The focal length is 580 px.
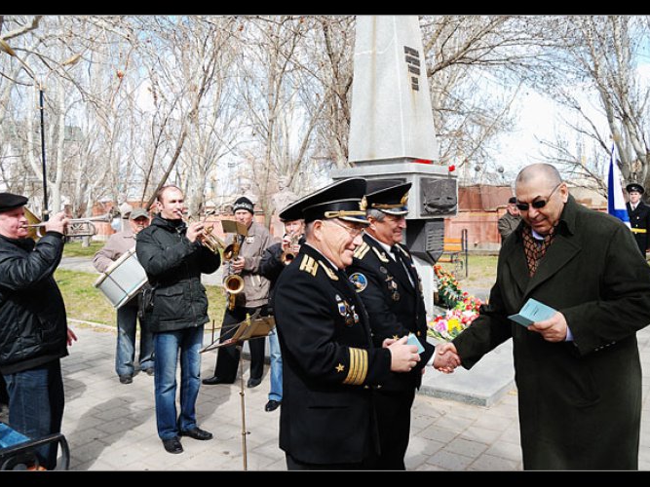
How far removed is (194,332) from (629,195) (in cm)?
1006

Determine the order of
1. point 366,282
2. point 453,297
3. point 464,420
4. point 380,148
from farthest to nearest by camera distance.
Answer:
point 453,297 → point 380,148 → point 464,420 → point 366,282

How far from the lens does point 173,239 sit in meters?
4.93

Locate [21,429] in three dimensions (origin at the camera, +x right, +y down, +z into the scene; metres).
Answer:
(-2.03, 1.25, 3.89)

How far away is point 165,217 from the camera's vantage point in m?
4.94

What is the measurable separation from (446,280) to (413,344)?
6.90 metres

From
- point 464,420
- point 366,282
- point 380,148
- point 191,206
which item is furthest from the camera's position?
point 191,206

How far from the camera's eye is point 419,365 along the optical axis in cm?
339

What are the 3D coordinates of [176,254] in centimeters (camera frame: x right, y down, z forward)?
(-120, 9, 468)

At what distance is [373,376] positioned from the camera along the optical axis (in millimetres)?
2804

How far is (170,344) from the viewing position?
4.84 metres

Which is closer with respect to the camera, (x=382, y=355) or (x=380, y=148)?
(x=382, y=355)

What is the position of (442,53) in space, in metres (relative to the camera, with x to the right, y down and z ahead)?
(3.05, -4.92, 14.92)

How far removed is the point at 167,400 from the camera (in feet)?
15.9

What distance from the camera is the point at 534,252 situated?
318 centimetres

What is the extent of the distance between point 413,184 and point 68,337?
4577 mm

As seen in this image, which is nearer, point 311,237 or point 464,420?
point 311,237

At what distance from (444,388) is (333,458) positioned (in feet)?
11.5

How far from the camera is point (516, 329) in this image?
320 cm

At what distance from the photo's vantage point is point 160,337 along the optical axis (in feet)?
15.9

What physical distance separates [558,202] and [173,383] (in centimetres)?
342

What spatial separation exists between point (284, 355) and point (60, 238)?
1.93 meters

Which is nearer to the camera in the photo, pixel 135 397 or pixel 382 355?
pixel 382 355
